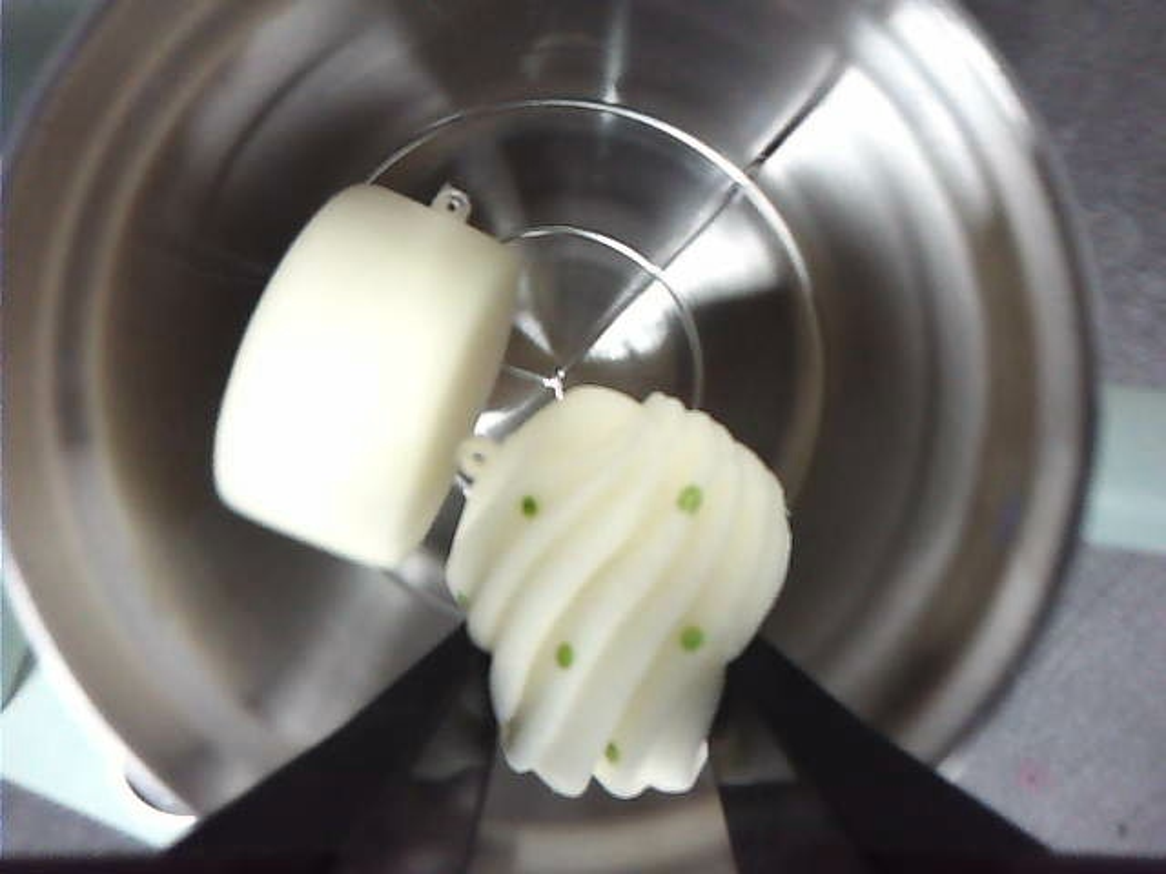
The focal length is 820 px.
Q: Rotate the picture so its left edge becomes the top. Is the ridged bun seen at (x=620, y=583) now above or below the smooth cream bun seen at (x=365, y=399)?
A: Below.
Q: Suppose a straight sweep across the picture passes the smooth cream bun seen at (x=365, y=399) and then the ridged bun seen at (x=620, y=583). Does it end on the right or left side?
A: Right.
